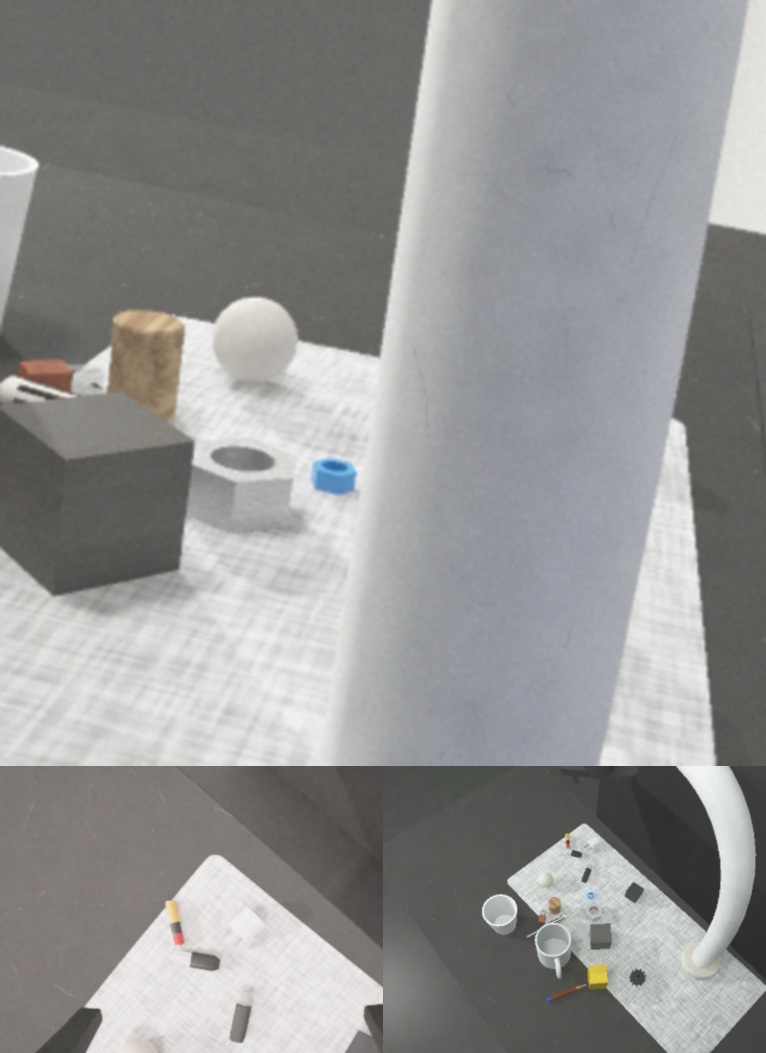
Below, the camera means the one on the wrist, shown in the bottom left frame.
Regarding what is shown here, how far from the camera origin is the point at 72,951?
1.269 feet

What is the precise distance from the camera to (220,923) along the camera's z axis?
364mm

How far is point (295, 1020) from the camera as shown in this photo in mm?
349

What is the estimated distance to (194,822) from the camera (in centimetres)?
37.3

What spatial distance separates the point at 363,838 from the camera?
892mm

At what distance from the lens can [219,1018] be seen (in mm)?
360

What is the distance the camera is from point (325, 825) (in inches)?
37.36

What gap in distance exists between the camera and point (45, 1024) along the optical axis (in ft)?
1.276

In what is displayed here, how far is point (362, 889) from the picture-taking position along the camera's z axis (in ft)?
3.040
